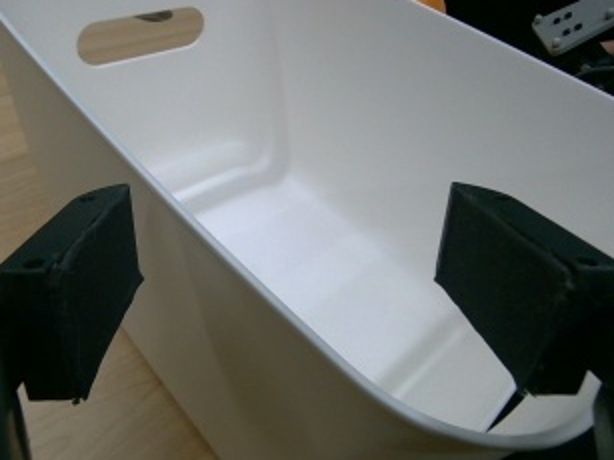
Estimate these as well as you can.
(1) The bin wall seen at (x=399, y=99) farther than the point at (x=541, y=275) by?
Solution: 7.6 in.
(2) The point at (x=181, y=121) farther than the point at (x=417, y=389) by?
Solution: 2.6 in.
(3) The point at (x=19, y=161) farther than the point at (x=97, y=395) by?
Solution: 3.5 in.
(4) The point at (x=151, y=139) farther than the point at (x=577, y=319) by?
Solution: 8.5 in.
(5) What's the 3D distance the bin wall seen at (x=399, y=99) to the point at (x=417, y=389)?
Solution: 6.7 in.
(6) How far off is the point at (x=19, y=161) from the point at (x=577, y=319)?
Solution: 13.2 in.
(7) Estimate the distance that separates the point at (x=541, y=275) and the point at (x=181, y=121).
Solution: 10.7 in.
